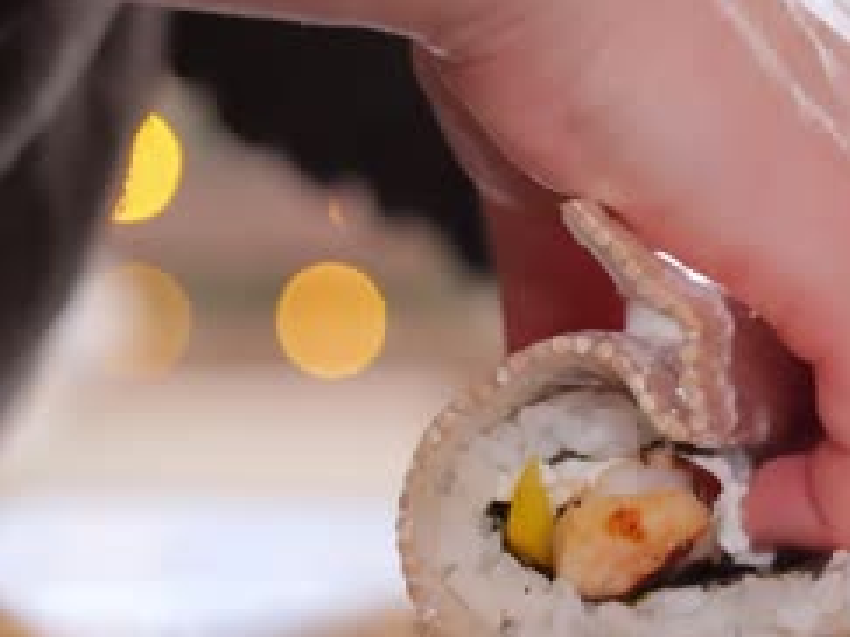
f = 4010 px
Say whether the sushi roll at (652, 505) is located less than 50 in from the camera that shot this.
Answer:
Yes.
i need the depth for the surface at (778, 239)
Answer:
22.1 in.
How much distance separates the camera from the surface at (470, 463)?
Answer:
22.5 in.
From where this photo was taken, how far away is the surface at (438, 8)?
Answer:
21.5 in.
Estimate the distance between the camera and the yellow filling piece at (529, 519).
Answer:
22.4 in.
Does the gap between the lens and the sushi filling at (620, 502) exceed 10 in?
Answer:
Yes.
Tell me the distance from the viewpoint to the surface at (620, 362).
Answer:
22.1 in.
